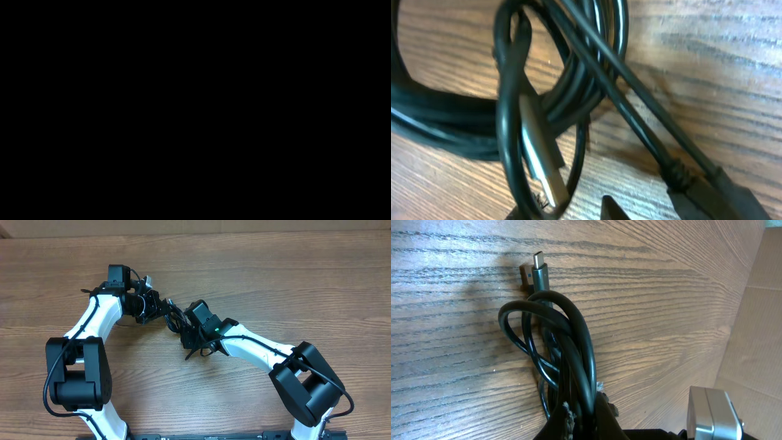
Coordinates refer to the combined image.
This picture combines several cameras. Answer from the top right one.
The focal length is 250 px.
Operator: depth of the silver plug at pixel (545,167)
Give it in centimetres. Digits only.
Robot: 6.3
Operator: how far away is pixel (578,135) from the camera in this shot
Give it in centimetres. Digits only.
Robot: 12.1
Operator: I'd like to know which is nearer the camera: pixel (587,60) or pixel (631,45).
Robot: pixel (587,60)
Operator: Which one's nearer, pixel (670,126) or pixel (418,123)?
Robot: pixel (418,123)
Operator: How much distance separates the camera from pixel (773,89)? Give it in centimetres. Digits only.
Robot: 9.5
